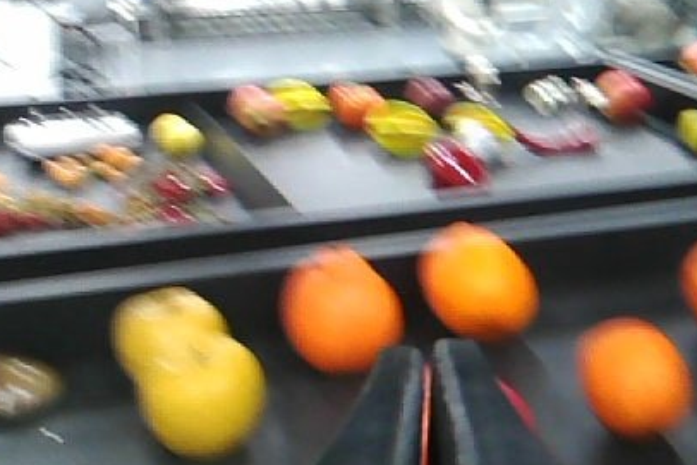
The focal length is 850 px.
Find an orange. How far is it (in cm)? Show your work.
Location: (636, 374)
Endpoints: (584, 392), (682, 360)
Apparent span = √((682 − 584)² + (392 − 360)²) = 103 px
Real span ≈ 7.3 cm
Distance = focal length × real span ÷ apparent span = 850 × 7.3 ÷ 103 = 60.2 cm
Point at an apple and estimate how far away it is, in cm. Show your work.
Location: (200, 400)
Endpoints: (172, 356), (243, 443)
Apparent span = √((243 − 172)² + (443 − 356)²) = 112 px
Real span ≈ 8.0 cm
Distance = focal length × real span ÷ apparent span = 850 × 8.0 ÷ 112 = 60.7 cm
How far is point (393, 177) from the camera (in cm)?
120.3
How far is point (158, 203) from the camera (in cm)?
106.3
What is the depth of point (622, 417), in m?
0.593
